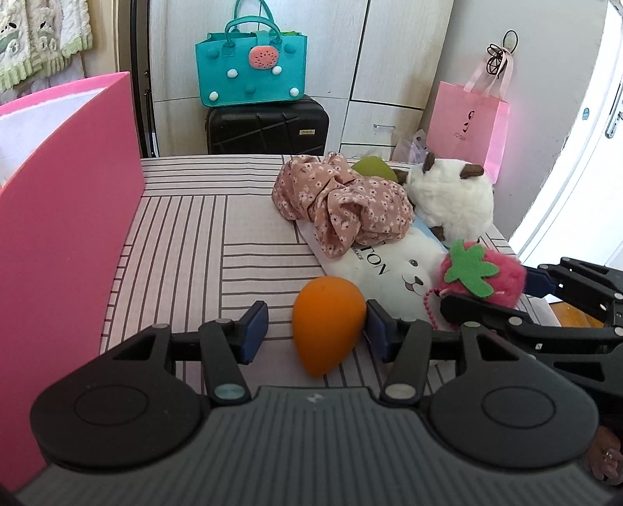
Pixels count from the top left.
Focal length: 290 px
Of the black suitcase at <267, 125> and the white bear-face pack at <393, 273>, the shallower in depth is the white bear-face pack.
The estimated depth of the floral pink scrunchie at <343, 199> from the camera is 6.3 inches.
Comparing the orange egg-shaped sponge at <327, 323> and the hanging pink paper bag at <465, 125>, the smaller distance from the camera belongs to the orange egg-shaped sponge.
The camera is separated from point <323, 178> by 7.2 inches.
